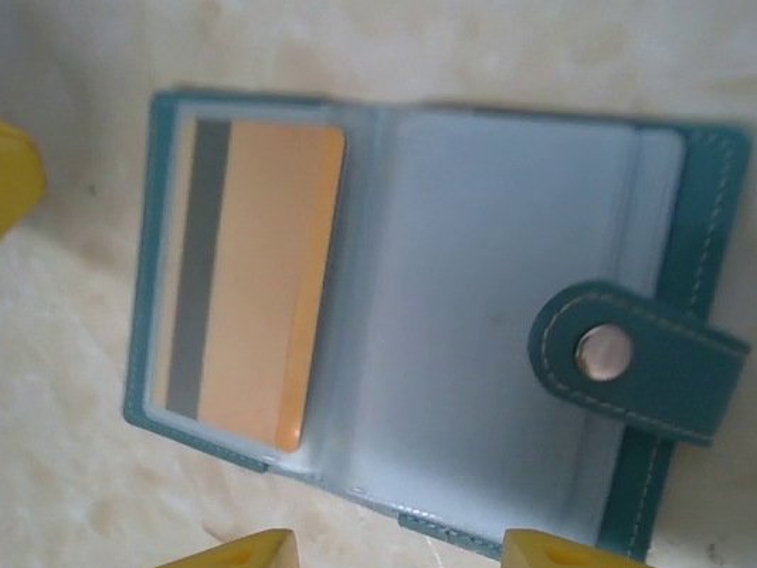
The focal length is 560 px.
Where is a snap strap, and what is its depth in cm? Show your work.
Position in the image: (638, 361)
Edges: (609, 416), (655, 302)
Apparent size = √((655 − 609)² + (416 − 302)²) = 123 px
Actual size ≈ 2.1 cm
Distance from the camera = focal length × actual size / apparent size = 560 × 2.1 / 123 = 9.6 cm
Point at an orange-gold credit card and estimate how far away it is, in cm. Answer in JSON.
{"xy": [248, 284], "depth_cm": 15.3}
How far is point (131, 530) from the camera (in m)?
0.193
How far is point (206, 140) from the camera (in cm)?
15.6
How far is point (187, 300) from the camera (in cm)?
16.3
